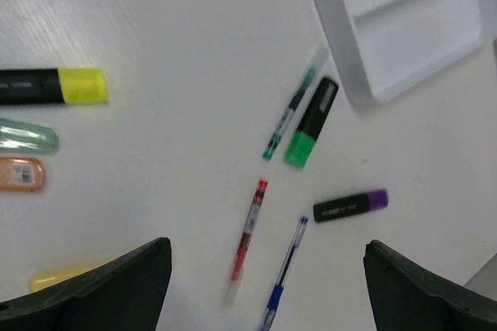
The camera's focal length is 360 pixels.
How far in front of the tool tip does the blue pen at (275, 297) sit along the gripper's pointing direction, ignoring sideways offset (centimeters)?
approx. 9.6 centimeters
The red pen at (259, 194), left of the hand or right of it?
left
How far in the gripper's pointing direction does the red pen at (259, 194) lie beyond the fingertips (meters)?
approx. 0.168 meters
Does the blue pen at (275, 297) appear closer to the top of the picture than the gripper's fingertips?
no
